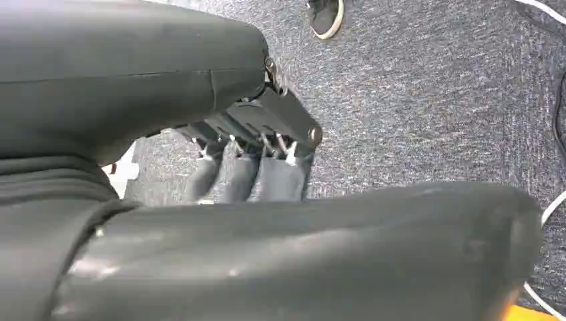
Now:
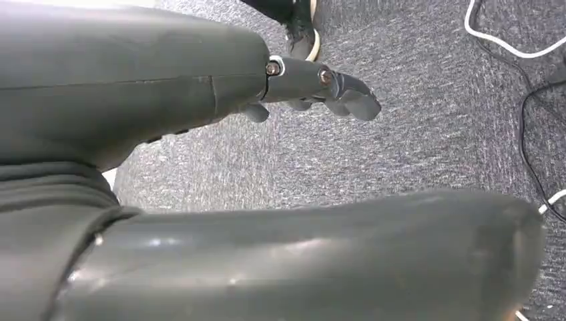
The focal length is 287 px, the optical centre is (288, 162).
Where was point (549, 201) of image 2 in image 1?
out of view
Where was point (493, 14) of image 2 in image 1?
out of view
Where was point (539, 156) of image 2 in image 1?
out of view
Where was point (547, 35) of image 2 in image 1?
out of view
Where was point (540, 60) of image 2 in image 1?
out of view
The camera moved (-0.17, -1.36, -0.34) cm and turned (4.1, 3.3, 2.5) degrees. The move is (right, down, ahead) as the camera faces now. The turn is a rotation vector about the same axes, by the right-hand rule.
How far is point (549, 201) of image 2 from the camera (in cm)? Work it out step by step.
Same point in image 1: out of view, so can't triangulate
Estimated depth ≈ 30.6 cm
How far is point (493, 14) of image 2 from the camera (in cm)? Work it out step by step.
Same point in image 1: out of view, so can't triangulate
Estimated depth ≈ 36.8 cm
